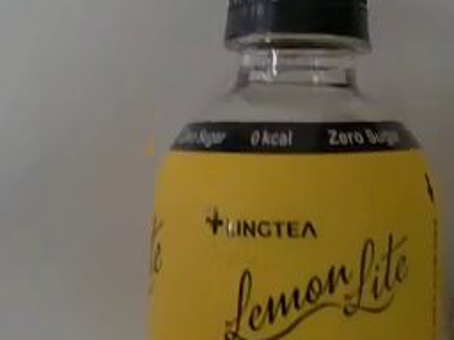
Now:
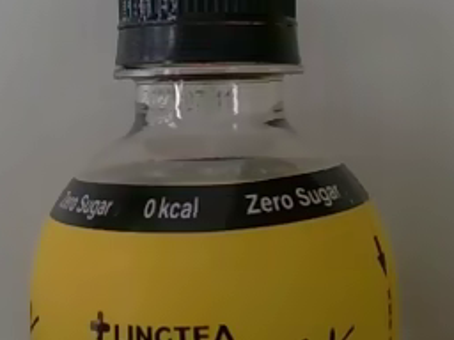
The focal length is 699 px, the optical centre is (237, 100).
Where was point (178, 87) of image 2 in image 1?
[275, 53]
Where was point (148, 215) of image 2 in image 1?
[254, 142]
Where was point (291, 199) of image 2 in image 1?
[362, 136]
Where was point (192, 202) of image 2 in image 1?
[287, 134]
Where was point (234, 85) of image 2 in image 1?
[318, 53]
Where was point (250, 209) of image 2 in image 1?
[331, 141]
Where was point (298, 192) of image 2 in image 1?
[367, 132]
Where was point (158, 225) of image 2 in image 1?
[262, 149]
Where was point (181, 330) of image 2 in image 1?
[278, 224]
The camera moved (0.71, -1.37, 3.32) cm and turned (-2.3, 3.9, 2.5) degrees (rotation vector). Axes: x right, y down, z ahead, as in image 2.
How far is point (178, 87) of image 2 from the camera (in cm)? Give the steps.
Same point in image 1: (275, 53)
Lens distortion: small
Corrected for the turn = (275, 53) rotated by (2.3, -3.9, -2.5) degrees = (225, 24)
Shift in y = 24 - 87 = -63 px
Pixels from centre = 24 - 100 = -76 px
Depth = (focal length * move down - pixels from centre * move ahead) / shift = (699 * (-1.37) - (-76) * 3.32) / (-63) = (-957.63 - (-252.32)) / (-63) = -705.31 / (-63) = 11.2 cm
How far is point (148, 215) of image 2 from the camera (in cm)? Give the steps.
Same point in image 1: (254, 142)
Lens distortion: small
Corrected for the turn = (254, 142) rotated by (2.3, -3.9, -2.5) degrees = (208, 114)
Shift in y = 114 - 215 = -101 px
Pixels from centre = 114 - 100 = 14 px
Depth = (focal length * move down - pixels from centre * move ahead) / shift = (699 * (-1.37) - 14 * 3.32) / (-101) = (-957.63 - 46.48) / (-101) = -1004.11 / (-101) = 9.9 cm
